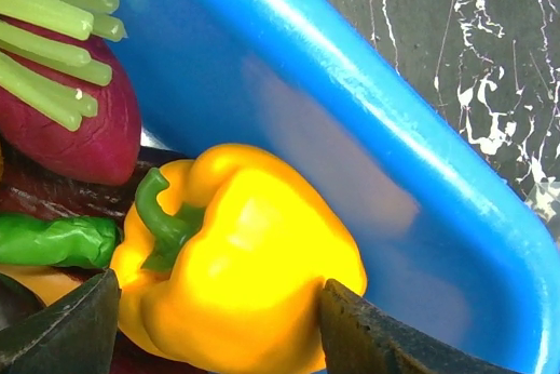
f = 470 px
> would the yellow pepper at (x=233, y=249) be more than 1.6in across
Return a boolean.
true
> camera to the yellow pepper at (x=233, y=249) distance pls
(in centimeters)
12.6
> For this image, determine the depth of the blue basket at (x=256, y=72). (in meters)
0.109
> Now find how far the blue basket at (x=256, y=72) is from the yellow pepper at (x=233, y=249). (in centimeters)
4.5
